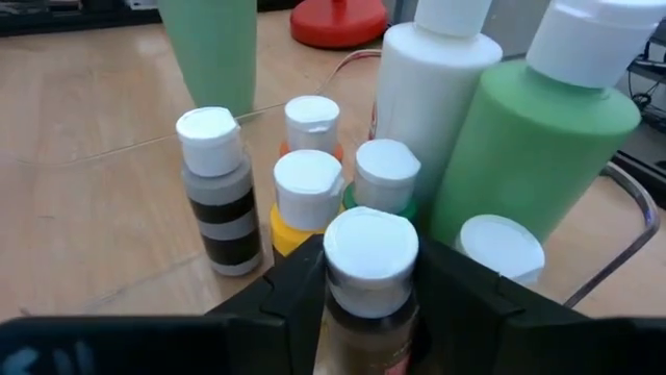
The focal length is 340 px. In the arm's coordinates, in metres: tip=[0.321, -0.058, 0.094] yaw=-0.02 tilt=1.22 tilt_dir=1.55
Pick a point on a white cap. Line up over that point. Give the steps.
White cap: pixel (595, 31)
Spot straight below the gripper: (367, 246)
Error right in the picture ≈ 0.053 m
Error up in the picture ≈ 0.018 m
Picture right, in the arm's axes = (cos(yaw), sin(yaw)) = (cos(-0.02), sin(-0.02)) = (1.000, -0.020)
Picture up, in the arm's axes = (-sin(yaw), cos(yaw)) = (0.020, 1.000)
Move = error right × picture right + error up × picture up = 0.053 × (1.000, -0.020) + 0.018 × (0.020, 1.000) = (0.053, 0.017) m
Target = tip + move = (0.321, -0.058) + (0.053, 0.017) = (0.374, -0.041) m
Length of the move = √(0.053² + 0.017²) = 0.056 m
Lined up to begin with (within 0.02 m)? 0.056 ≥ 0.02, so no
